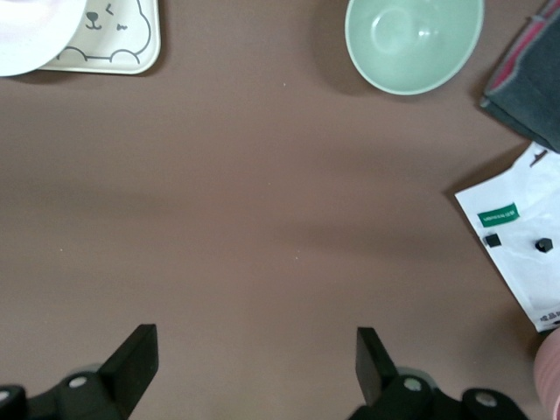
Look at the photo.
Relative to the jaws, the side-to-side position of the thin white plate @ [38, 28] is 9.4 inches left.
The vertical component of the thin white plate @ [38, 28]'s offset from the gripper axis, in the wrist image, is 8.9 inches up.
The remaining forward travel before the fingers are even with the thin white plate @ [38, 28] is 8.4 inches.
